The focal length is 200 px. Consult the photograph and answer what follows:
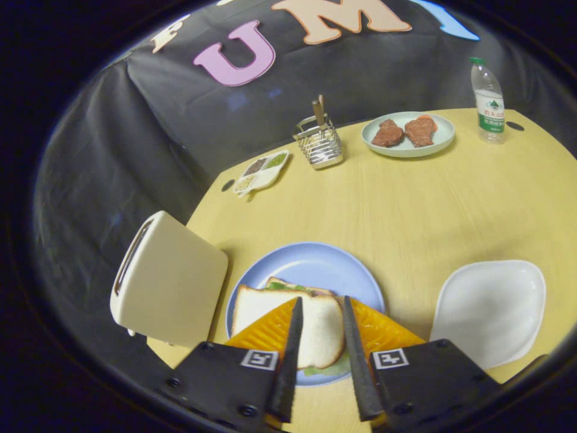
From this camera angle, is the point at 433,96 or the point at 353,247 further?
the point at 433,96

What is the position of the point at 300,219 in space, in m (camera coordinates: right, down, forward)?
(0.020, 0.006, 0.342)

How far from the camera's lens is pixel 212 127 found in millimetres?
681

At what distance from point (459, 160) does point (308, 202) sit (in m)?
0.298

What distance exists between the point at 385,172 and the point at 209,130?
0.703 meters

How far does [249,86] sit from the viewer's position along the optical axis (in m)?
0.543

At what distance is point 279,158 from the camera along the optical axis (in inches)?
20.65

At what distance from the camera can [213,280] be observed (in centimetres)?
29.5

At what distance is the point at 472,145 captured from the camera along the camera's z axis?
0.768 ft

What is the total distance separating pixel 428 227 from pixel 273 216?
0.276 metres

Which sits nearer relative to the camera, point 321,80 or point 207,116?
point 321,80

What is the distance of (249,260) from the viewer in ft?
1.095

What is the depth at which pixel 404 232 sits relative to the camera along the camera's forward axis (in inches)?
8.92

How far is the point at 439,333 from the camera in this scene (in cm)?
11.9

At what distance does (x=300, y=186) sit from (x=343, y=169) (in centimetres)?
9.9

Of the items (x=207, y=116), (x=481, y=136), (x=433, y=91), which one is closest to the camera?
(x=481, y=136)

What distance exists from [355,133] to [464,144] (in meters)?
0.281

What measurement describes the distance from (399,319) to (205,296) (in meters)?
0.274

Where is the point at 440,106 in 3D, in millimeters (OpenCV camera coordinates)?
(455, -425, 397)

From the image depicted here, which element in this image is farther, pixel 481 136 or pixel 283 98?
pixel 283 98

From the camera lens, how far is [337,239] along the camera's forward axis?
276mm

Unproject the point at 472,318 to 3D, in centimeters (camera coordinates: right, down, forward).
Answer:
(17.7, 12.0, 10.6)

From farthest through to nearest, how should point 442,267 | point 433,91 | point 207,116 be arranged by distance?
point 207,116
point 433,91
point 442,267
